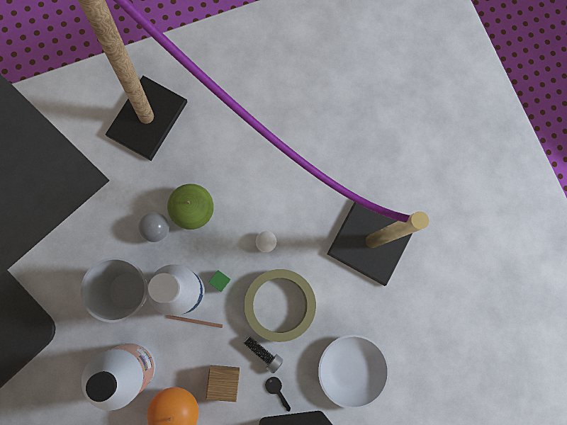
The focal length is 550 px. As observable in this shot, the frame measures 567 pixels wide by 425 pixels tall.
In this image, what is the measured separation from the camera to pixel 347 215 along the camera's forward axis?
818mm

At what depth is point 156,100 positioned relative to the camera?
2.669 feet

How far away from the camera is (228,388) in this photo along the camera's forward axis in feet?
2.409

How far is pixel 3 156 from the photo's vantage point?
45.2cm

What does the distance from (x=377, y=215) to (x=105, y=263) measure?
385 millimetres

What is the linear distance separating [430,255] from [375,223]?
9.8cm

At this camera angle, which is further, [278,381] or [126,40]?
[126,40]

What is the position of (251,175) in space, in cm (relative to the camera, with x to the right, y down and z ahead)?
(-4.8, -5.5, 82.4)

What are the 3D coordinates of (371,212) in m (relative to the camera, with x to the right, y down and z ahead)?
(0.129, -0.001, 0.816)

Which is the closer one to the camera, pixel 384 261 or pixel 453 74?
pixel 384 261

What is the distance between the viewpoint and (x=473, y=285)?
827 mm

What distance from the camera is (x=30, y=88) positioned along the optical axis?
815mm

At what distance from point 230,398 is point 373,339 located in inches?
8.65

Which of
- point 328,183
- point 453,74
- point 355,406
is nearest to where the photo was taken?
point 328,183

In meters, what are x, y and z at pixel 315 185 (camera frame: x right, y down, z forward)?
(0.048, -0.041, 0.830)

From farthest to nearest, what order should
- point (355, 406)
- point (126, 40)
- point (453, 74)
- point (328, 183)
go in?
point (126, 40)
point (453, 74)
point (355, 406)
point (328, 183)

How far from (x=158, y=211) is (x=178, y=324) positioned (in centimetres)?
16.4

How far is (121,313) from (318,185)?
332mm

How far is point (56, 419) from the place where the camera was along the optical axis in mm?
747

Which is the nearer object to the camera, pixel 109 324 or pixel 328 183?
pixel 328 183

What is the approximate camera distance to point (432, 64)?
2.880 ft

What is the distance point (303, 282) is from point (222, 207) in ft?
0.531

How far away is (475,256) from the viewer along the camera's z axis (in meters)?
0.834
